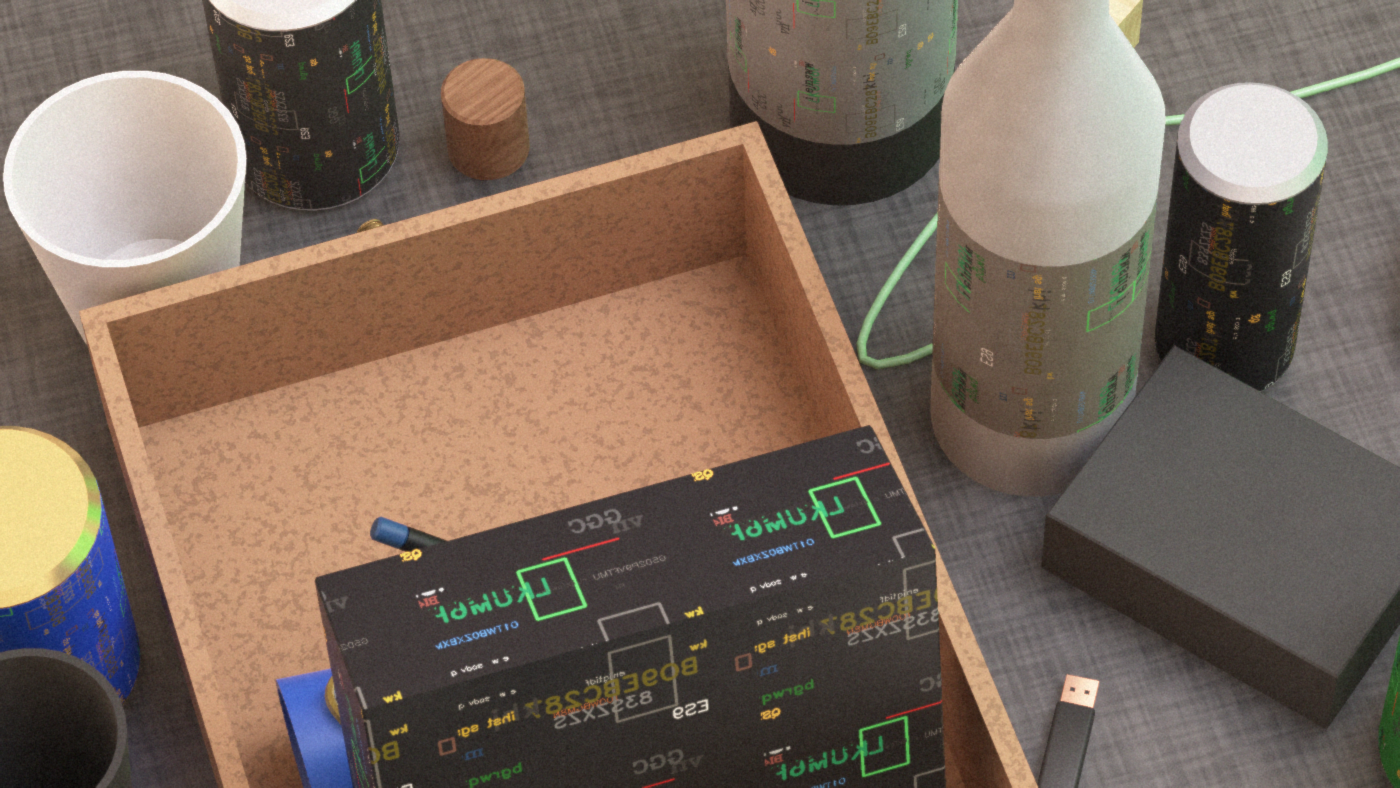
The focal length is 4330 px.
The can at pixel (x=1241, y=230) lies at roughly 5.0 ft from the camera.
From the camera's viewpoint, the farther of the cup at pixel (x=127, y=186) and the surface at (x=805, y=580) is the cup at pixel (x=127, y=186).
The range from the camera to the surface at (x=790, y=28) is 5.2 ft.
